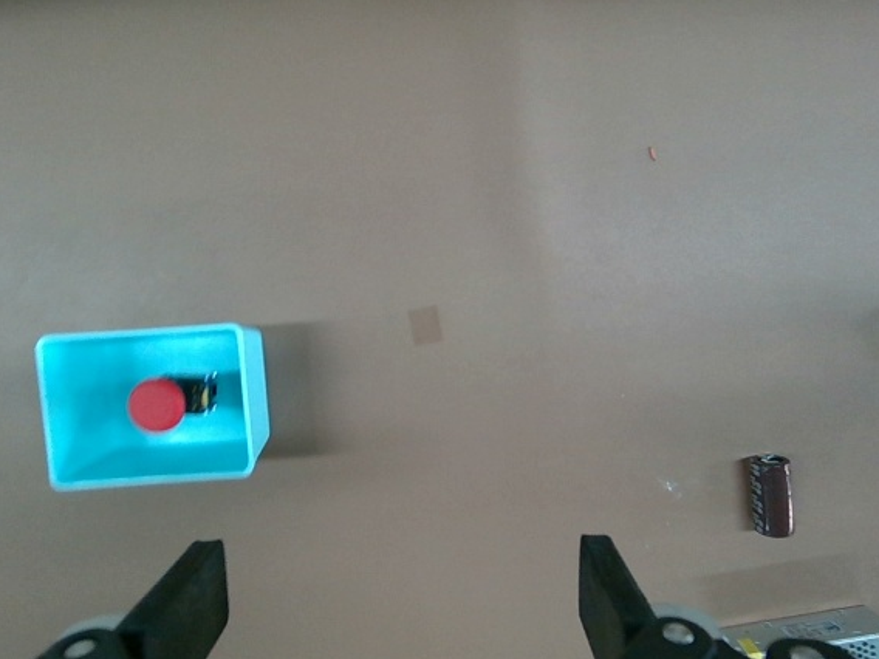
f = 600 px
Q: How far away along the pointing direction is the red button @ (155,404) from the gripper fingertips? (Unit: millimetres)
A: 245
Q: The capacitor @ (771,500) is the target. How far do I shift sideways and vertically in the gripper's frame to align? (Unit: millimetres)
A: right: 274, down: 107
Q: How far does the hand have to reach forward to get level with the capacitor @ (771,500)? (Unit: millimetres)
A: 309
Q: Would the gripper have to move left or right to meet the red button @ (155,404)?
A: left
